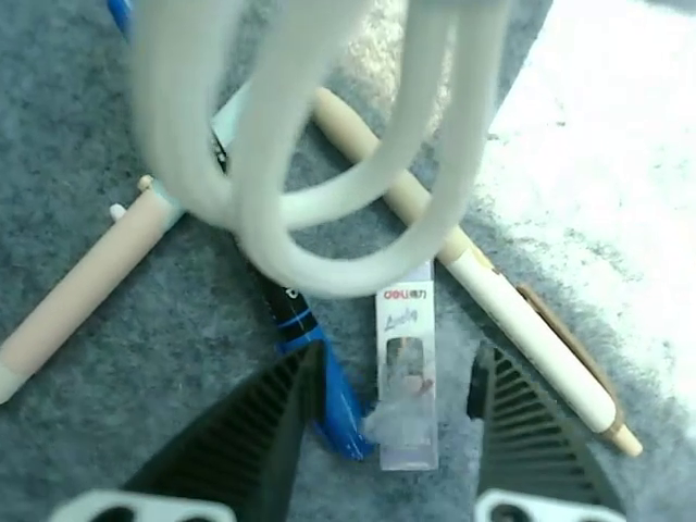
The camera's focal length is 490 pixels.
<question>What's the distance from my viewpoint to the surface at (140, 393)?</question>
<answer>14.9 centimetres</answer>
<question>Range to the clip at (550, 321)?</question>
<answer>14.6 centimetres</answer>
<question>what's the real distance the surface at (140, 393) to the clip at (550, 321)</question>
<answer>12.5 centimetres</answer>
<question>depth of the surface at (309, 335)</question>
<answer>13.9 centimetres</answer>
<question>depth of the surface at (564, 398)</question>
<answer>14.4 centimetres</answer>
